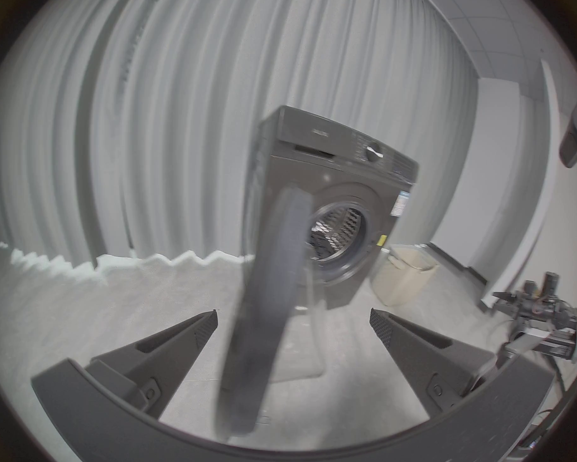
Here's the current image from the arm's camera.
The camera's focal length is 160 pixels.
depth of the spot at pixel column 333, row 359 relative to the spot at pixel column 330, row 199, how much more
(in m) Roughly 0.111 m
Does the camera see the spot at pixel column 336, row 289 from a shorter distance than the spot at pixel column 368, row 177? No
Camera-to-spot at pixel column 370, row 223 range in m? Roughly 0.604 m
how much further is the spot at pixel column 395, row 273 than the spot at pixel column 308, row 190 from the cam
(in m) Roughly 0.440 m
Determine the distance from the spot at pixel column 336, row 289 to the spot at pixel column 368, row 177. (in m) Roughly 0.537 m
